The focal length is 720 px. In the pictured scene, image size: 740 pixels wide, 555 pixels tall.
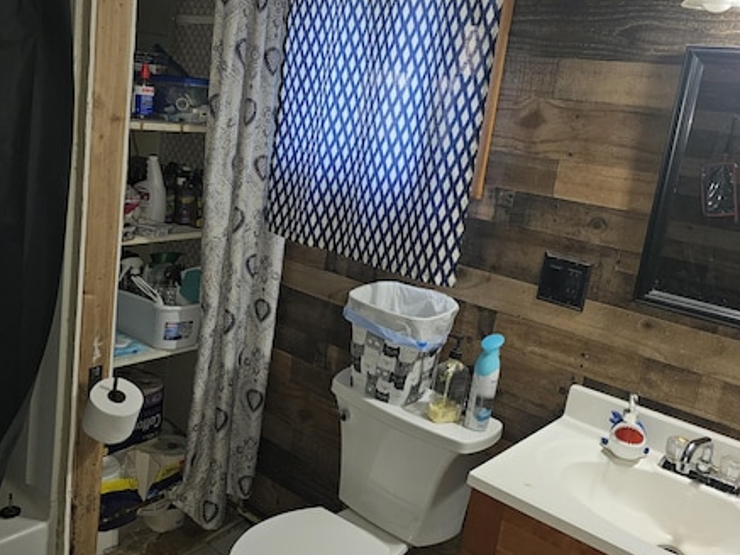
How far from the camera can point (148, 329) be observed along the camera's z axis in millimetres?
2248

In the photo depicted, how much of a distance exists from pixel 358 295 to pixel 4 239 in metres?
0.93

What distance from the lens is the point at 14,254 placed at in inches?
60.2

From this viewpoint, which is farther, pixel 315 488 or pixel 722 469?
pixel 315 488

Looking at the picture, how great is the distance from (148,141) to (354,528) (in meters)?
1.53

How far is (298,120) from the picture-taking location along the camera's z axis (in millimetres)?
2214

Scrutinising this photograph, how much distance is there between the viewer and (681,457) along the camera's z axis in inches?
65.6

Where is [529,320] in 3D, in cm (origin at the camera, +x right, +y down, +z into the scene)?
(41, 11, 191)

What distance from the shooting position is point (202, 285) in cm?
222

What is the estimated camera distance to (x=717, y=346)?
65.6 inches

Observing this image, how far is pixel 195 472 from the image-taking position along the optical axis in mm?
2412

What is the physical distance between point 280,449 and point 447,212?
111 centimetres

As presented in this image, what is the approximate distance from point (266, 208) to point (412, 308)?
605 mm

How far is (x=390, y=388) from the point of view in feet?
6.23

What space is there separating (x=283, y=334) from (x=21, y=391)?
988 mm

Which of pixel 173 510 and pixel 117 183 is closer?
pixel 117 183

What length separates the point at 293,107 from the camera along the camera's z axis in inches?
87.5

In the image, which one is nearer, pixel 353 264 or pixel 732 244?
pixel 732 244

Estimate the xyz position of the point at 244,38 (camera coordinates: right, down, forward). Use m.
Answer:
(-0.37, -0.71, 2.09)

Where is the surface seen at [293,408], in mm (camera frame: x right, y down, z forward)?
(-264, 448, 2474)

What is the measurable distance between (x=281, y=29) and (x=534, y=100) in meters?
0.84
